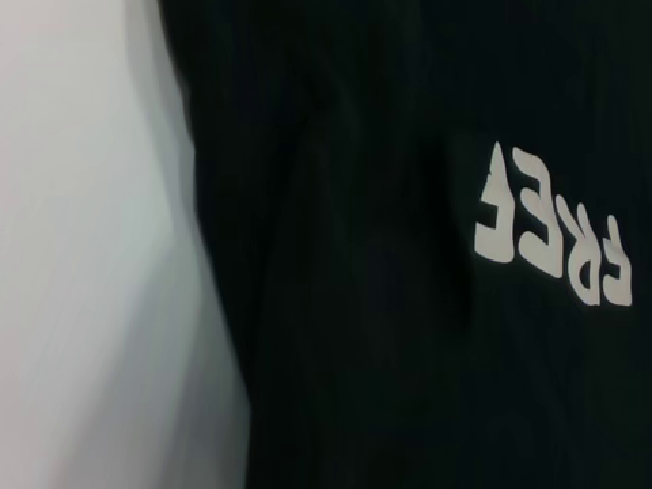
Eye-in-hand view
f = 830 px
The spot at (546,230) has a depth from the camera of 0.34 metres.
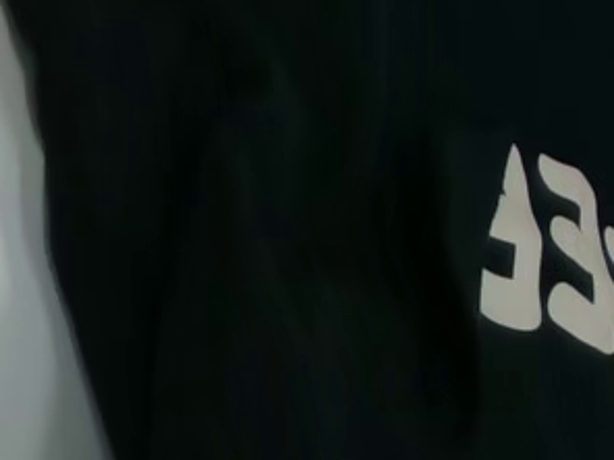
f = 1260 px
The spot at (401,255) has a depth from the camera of 0.26 metres.
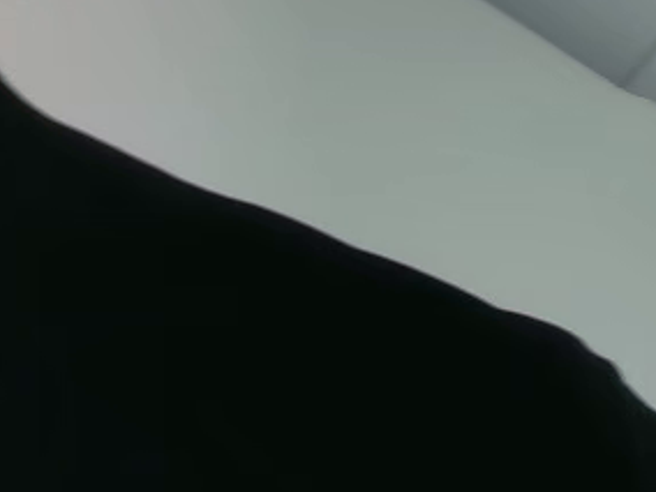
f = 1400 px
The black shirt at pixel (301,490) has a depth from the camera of 0.36 metres.
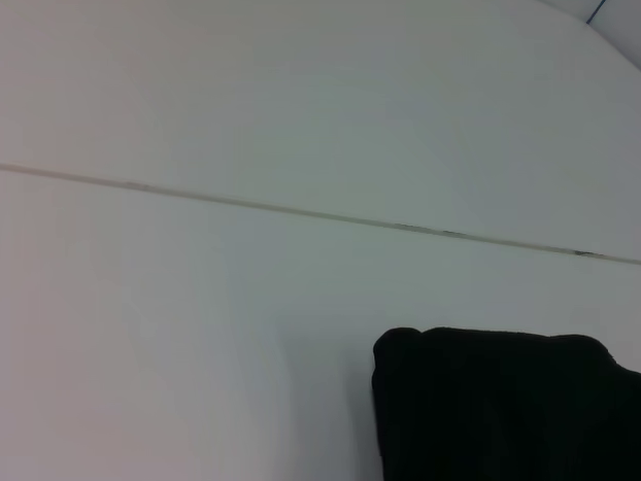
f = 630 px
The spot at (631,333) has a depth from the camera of 0.36 metres.
